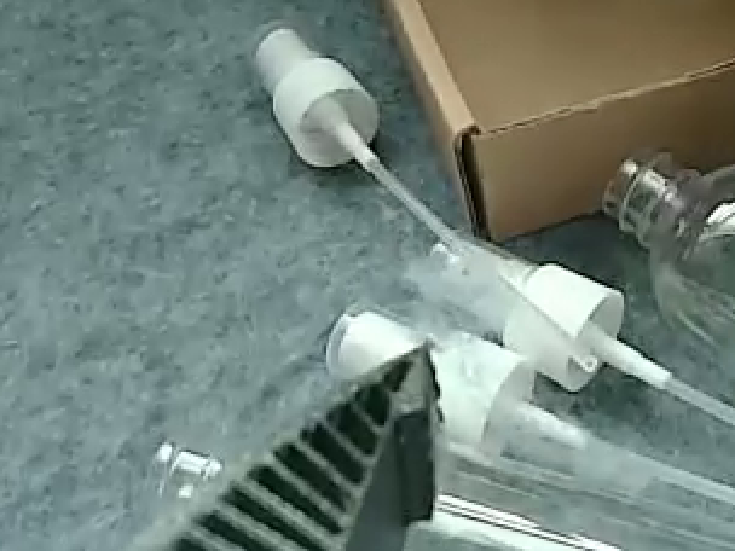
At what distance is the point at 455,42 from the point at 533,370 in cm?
10.6

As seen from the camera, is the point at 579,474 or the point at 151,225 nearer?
the point at 579,474

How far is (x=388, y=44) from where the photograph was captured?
0.981 ft

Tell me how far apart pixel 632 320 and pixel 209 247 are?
0.104 m

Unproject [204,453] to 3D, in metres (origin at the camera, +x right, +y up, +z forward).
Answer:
(-0.035, -0.038, 0.243)

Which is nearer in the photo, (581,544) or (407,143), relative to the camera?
(581,544)

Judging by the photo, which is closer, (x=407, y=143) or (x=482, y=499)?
(x=482, y=499)

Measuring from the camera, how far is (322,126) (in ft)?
0.874

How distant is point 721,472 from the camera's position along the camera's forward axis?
217mm

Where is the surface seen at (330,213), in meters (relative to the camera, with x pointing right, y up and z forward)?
(-0.009, 0.015, 0.271)

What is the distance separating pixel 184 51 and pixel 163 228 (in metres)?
0.061

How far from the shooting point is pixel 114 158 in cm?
29.5

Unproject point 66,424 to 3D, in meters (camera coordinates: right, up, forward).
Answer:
(-0.067, -0.033, 0.254)

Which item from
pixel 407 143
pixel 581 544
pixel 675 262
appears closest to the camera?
pixel 581 544

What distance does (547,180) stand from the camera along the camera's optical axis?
0.238 meters

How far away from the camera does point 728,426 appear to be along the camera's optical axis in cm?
22.2

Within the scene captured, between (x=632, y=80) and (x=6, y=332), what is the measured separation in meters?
0.166

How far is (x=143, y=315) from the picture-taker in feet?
0.872

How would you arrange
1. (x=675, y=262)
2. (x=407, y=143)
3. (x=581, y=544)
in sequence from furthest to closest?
(x=407, y=143) > (x=675, y=262) > (x=581, y=544)

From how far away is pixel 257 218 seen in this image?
10.82 inches

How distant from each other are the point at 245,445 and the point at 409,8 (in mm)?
104

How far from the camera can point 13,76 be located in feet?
1.051

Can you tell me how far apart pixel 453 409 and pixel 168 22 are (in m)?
0.162
